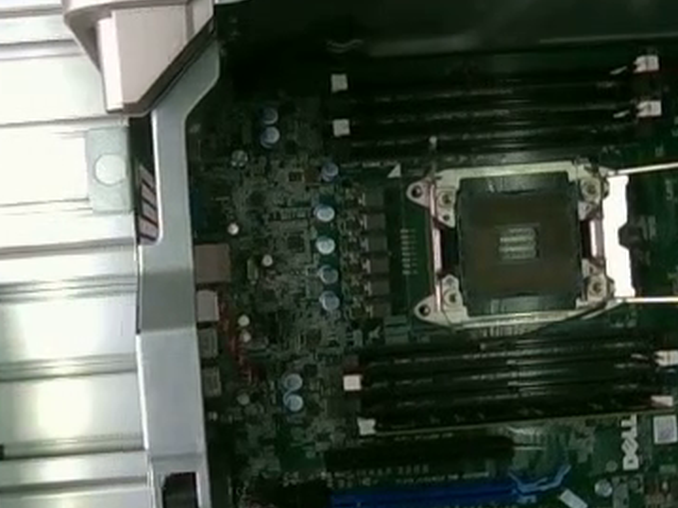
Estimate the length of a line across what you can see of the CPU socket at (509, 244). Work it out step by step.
True size ≈ 7.6 cm
Edge pixels: (431, 250), (589, 239)
Apparent size = √((589 - 431)² + (250 - 239)²) = 158 px
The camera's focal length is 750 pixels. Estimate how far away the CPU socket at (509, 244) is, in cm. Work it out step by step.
Distance = focal length × true size / apparent size = 750 × 7.6 / 158 = 36.1 cm
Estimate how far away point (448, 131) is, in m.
0.348
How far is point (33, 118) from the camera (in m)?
0.365
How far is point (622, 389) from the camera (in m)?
0.352
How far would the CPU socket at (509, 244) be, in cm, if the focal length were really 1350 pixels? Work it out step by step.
Distance = focal length × true size / apparent size = 1350 × 7.6 / 158 = 64.9 cm
